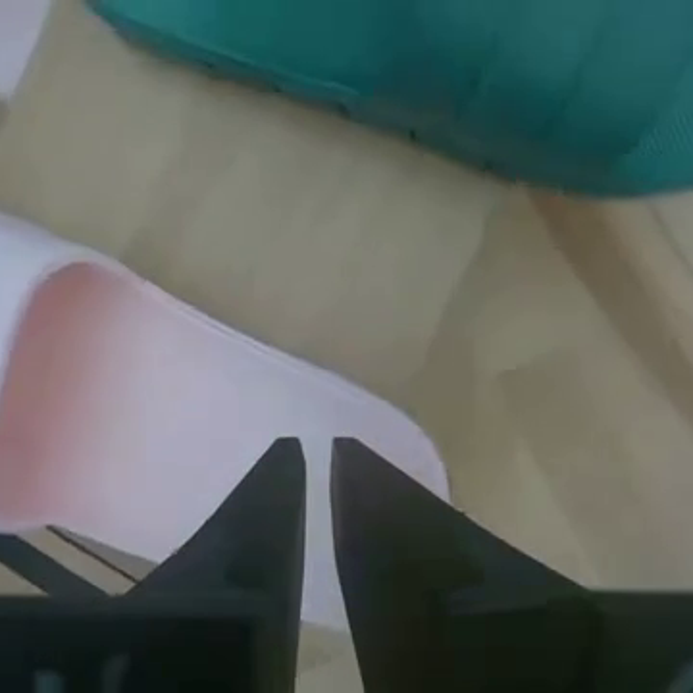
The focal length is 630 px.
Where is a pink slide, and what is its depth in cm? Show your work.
Location: (70, 401)
Opposite edges: (54, 525), (172, 297)
Apparent span = sqrt((172 - 54)^2 + (525 - 297)^2) = 257 px
Actual span ≈ 8.9 cm
Depth = focal length * actual span / apparent span = 630 * 8.9 / 257 = 21.8 cm
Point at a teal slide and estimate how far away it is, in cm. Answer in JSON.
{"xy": [605, 97], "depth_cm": 16.4}
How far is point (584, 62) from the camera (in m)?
0.16
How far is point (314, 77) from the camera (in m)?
0.20
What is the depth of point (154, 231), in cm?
24.3
